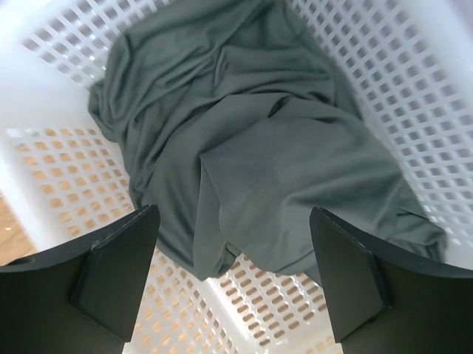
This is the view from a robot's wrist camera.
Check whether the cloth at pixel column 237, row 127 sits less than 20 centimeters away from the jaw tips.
Yes
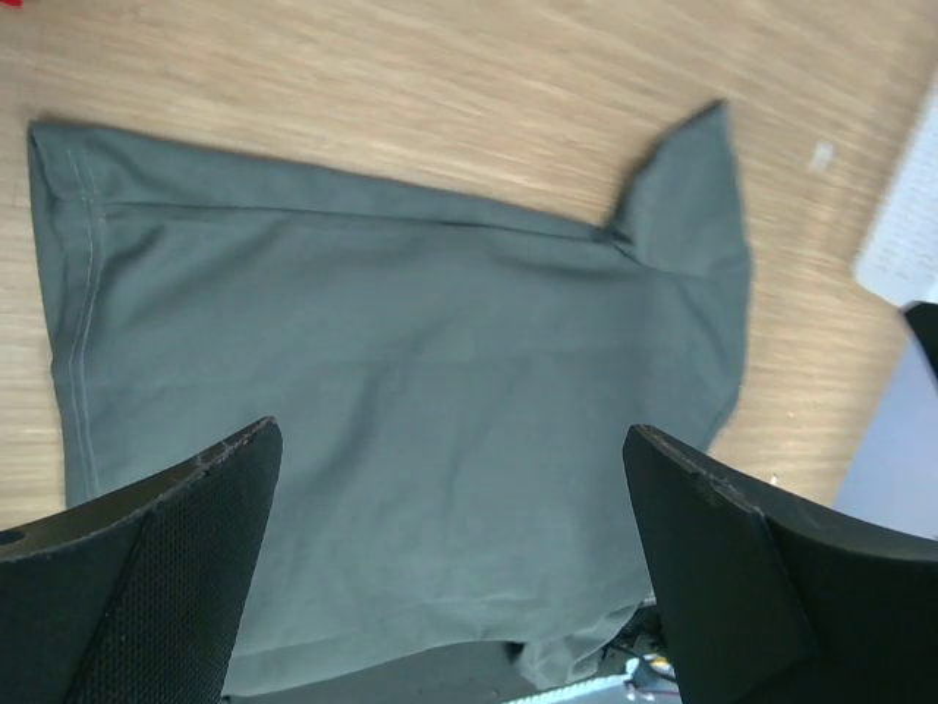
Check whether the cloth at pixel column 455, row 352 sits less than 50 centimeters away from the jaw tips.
Yes
